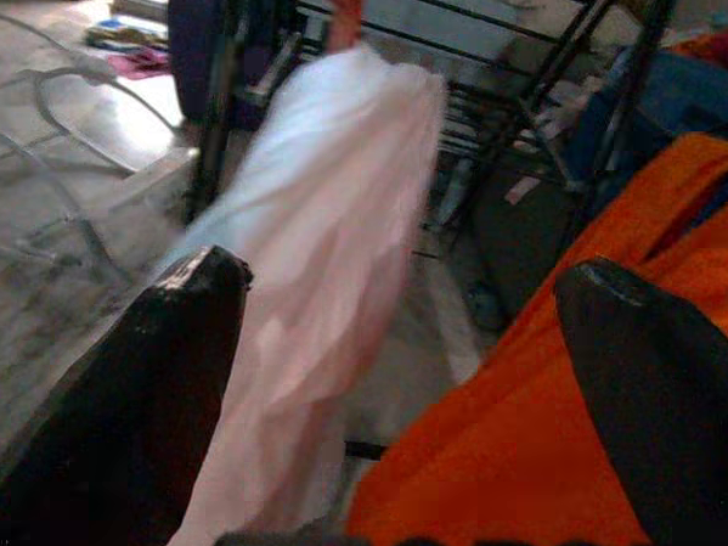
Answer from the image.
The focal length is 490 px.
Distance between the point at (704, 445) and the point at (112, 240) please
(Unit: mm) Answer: Approx. 1134 millimetres.
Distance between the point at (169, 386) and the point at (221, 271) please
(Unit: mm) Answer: Approx. 27 millimetres.
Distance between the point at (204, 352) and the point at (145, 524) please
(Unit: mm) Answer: Approx. 25 millimetres.
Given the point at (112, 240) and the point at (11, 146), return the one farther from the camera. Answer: The point at (112, 240).
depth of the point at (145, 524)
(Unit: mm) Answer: Approx. 65 millimetres.
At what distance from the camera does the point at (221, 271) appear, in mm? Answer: Approx. 89 millimetres.
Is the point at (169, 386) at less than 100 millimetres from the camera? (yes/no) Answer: Yes.
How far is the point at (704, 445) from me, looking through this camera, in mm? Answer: Approx. 64 millimetres.
